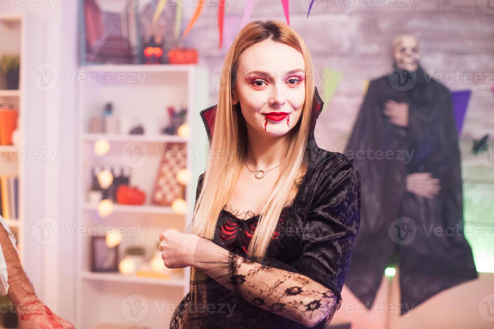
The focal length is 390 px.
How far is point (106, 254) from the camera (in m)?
2.947
